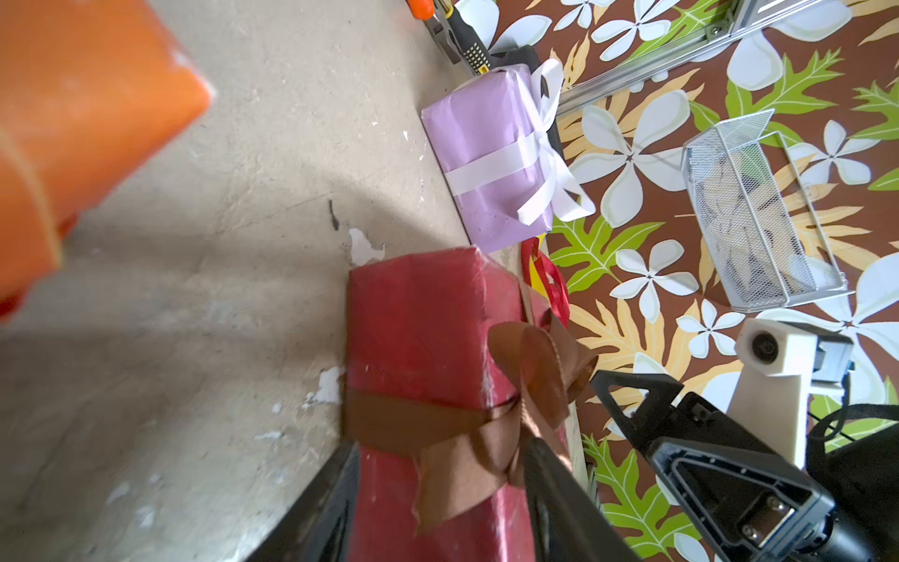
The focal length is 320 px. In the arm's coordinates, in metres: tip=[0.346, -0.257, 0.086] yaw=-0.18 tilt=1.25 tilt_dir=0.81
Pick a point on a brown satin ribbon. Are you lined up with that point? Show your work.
Brown satin ribbon: pixel (466, 446)
Spot straight below the gripper: (296, 452)
Offset right in the image ≈ 0.015 m
Offset up in the image ≈ 0.003 m
Image right, in the arm's axes = (cos(yaw), sin(yaw)) = (cos(-0.18), sin(-0.18)) = (0.984, -0.179)
Image up, in the arm's axes = (-sin(yaw), cos(yaw)) = (0.179, 0.984)
Move = offset right × image right + offset up × image up = 0.015 × (0.984, -0.179) + 0.003 × (0.179, 0.984) = (0.015, 0.000) m
Goal = tip + move = (0.346, -0.257) + (0.015, 0.000) = (0.361, -0.257) m
Distance to move = √(0.015² + 0.000²) = 0.015 m
Lined up (within 0.02 m)? 0.015 < 0.02, so yes
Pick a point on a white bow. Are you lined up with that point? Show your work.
White bow: pixel (516, 157)
Spot straight below the gripper: (296, 452)
Offset right in the image ≈ 0.105 m
Offset up in the image ≈ 0.202 m
Image right, in the arm's axes = (cos(yaw), sin(yaw)) = (cos(-0.18), sin(-0.18)) = (0.984, -0.179)
Image up, in the arm's axes = (-sin(yaw), cos(yaw)) = (0.179, 0.984)
Move = offset right × image right + offset up × image up = 0.105 × (0.984, -0.179) + 0.202 × (0.179, 0.984) = (0.139, 0.180) m
Goal = tip + move = (0.346, -0.257) + (0.139, 0.180) = (0.485, -0.077) m
Distance to move = √(0.139² + 0.180²) = 0.227 m
Lined up (within 0.02 m)? 0.227 ≥ 0.02, so no
